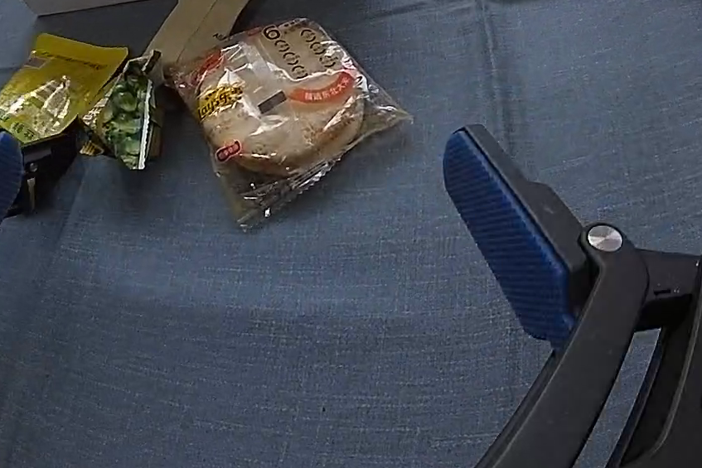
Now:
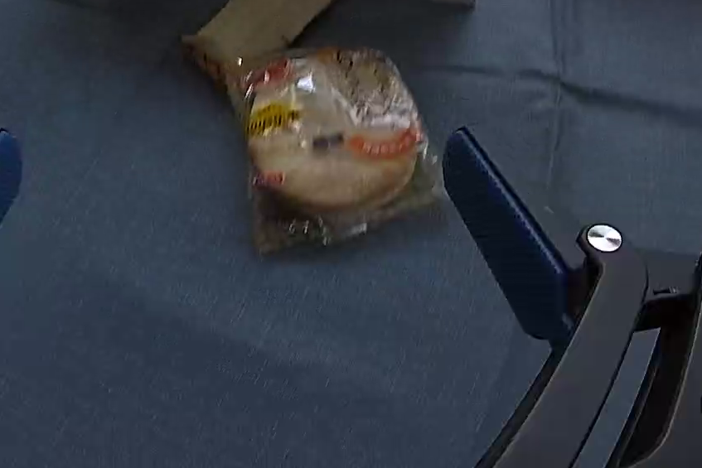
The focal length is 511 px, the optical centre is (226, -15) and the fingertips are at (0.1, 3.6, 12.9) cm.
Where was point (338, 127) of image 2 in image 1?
[279, 88]
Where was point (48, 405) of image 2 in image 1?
[84, 425]
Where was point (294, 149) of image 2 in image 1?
[243, 118]
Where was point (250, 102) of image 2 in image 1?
[198, 94]
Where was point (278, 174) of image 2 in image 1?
[235, 143]
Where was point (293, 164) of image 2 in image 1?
[246, 131]
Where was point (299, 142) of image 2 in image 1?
[246, 112]
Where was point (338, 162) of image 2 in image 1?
[287, 118]
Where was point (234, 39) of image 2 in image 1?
[174, 49]
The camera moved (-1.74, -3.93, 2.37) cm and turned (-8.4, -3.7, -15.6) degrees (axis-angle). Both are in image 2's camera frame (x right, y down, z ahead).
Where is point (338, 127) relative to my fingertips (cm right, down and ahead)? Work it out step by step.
In image 1: (279, 88)
Lens distortion: small
Without the rotation = (279, 88) rotated by (8.4, 3.7, 15.6) degrees = (292, 28)
Parallax in y = 28 - 127 = -99 px
Pixels from centre = 28 - (-15) = 43 px
Depth = (focal length × move down - pixels from centre × move ahead) / parallax = (511 × (-3.93) - 43 × 2.37) / (-99) = (-2008.23 - 101.91) / (-99) = -2110.14 / (-99) = 21.3 cm
Right of the camera ≈ 4.9 cm
Down from the camera ≈ 6.2 cm
From the fingertips = (right, down, depth) - fingertips = (4.9, 6.2, 21.3) - (0.1, 3.6, 12.9) = (4.8, 2.6, 8.4) cm
Would closing now pinch that exact spot? no
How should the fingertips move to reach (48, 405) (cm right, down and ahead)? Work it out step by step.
In image 1: (84, 425)
Lens distortion: too large to triangulate
Estimated depth ≈ 15.2 cm
Right of the camera ≈ -7.6 cm
Down from the camera ≈ 17.9 cm
From the fingertips = (right, down, depth) - fingertips = (-7.6, 17.9, 15.2) - (0.1, 3.6, 12.9) = (-7.7, 14.3, 2.3) cm
Would closing now pinch that exact spot? no
